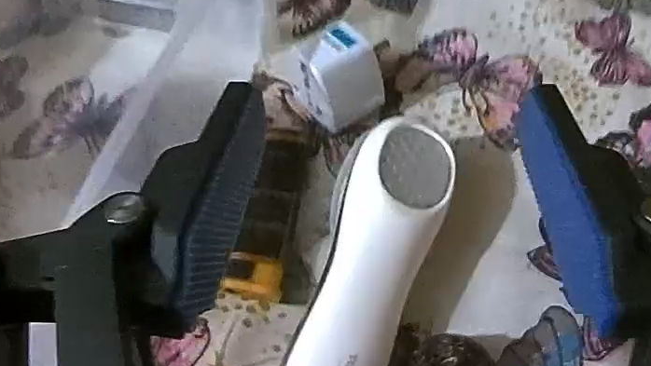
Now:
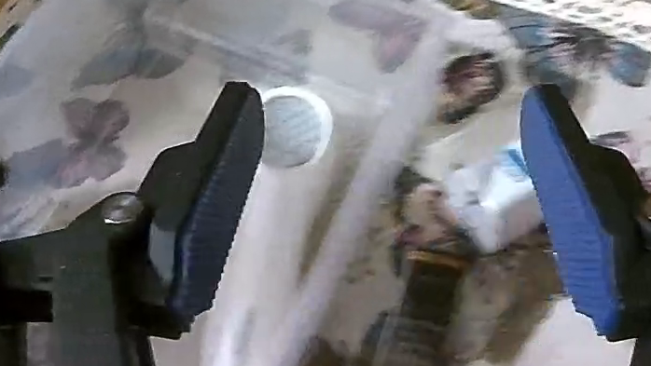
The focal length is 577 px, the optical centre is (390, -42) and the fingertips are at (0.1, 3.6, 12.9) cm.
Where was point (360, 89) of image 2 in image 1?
[222, 20]
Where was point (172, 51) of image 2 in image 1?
[64, 12]
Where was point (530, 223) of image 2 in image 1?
[370, 105]
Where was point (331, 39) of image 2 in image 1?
out of view
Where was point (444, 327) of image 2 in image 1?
[296, 198]
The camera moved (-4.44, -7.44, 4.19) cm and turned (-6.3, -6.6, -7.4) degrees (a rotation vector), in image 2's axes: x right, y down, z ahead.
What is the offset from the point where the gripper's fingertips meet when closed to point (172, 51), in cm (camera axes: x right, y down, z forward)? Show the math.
In image 1: (64, 12)
Lens distortion: significant, but it mostly cancels in the depth
Without the rotation = (64, 12) rotated by (6.3, 6.6, 7.4) degrees = (147, -89)
Parallax in y = -89 − 51 = -140 px
Pixels from centre = -89 − (-42) = -47 px
Depth = (focal length × move down − pixels from centre × move ahead) ÷ parallax = (577 × (-7.44) − (-47) × 4.19) ÷ (-140) = (-4292.88 − (-196.93)) ÷ (-140) = -4095.95 ÷ (-140) = 29.3 cm
Right of the camera ≈ -11.7 cm
Down from the camera ≈ 5.0 cm
Offset = (right, down, depth) − fingertips = (-11.7, 5.0, 29.3) − (0.1, 3.6, 12.9) = (-11.8, 1.4, 16.4) cm
Between the fingers? no
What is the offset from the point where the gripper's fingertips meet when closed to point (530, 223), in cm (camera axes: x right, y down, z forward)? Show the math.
In image 1: (370, 105)
Lens distortion: too large to triangulate
Depth ≈ 21.5 cm
Right of the camera ≈ 5.8 cm
Down from the camera ≈ 11.0 cm
Offset = (right, down, depth) − fingertips = (5.8, 11.0, 21.5) − (0.1, 3.6, 12.9) = (5.7, 7.4, 8.6) cm
Between the fingers? no
